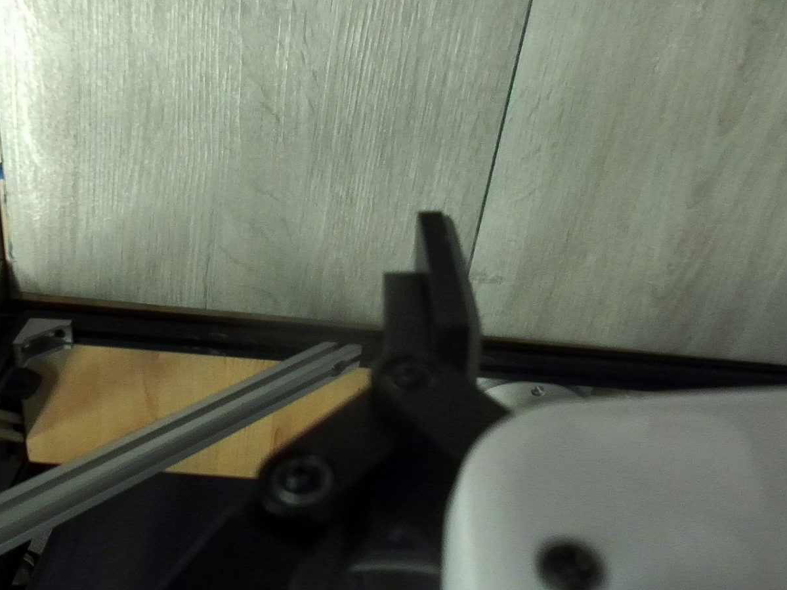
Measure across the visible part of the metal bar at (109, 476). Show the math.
Physical size ≈ 2.5 cm
Endpoints: (97, 449), (117, 493)
Apparent size = √((117 − 97)² + (493 − 449)²) = 48 px
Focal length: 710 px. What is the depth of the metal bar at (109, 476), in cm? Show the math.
Depth = focal length × physical size ÷ apparent size = 710 × 2.5 ÷ 48 = 37.0 cm
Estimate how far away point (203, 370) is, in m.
0.513
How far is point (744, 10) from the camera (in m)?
0.410
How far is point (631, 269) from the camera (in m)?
0.489
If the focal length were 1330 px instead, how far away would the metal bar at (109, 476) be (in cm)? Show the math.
Depth = focal length × physical size ÷ apparent size = 1330 × 2.5 ÷ 48 = 69.3 cm
